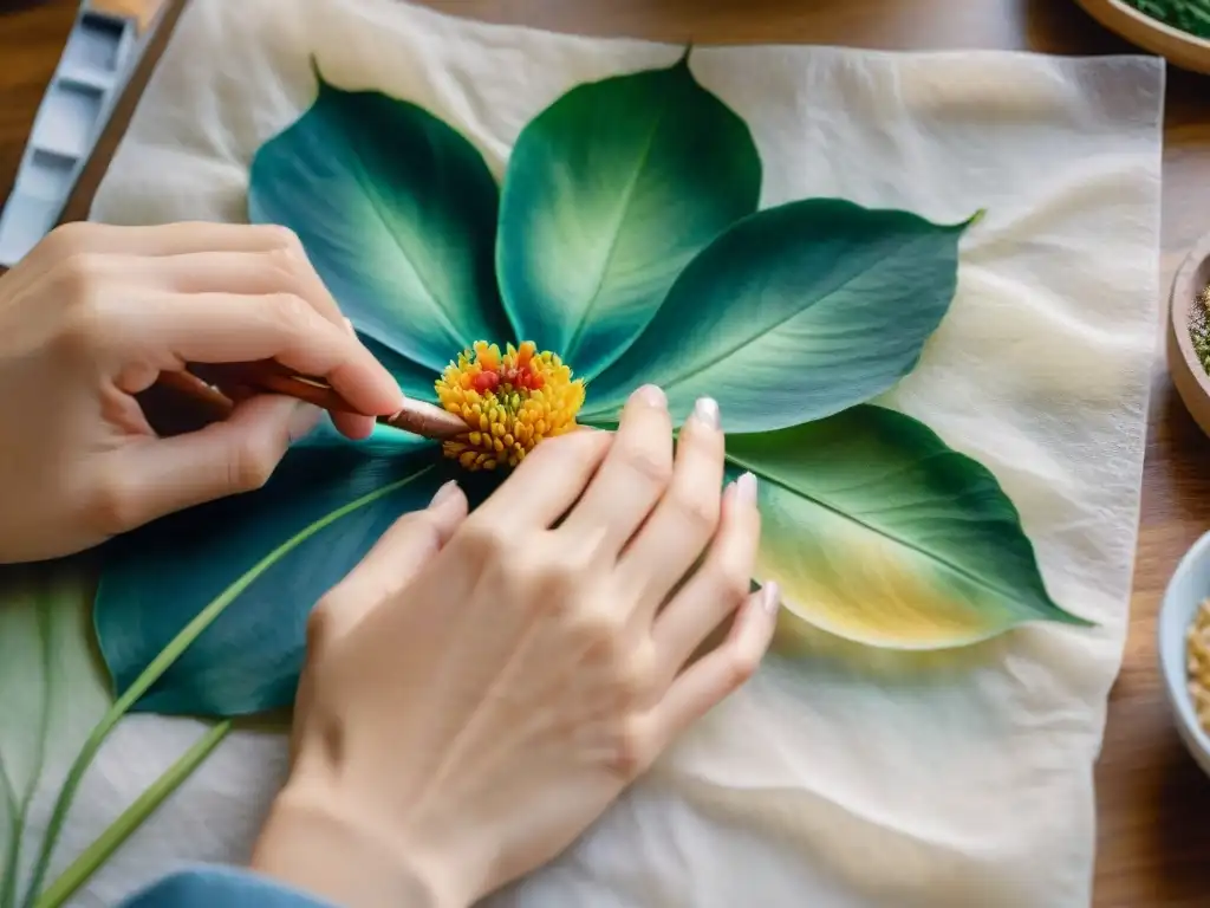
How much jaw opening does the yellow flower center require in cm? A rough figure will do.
5 cm
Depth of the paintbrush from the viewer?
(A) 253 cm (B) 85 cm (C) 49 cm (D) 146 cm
(C)
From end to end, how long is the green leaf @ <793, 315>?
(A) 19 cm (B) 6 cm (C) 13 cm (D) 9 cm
(C)
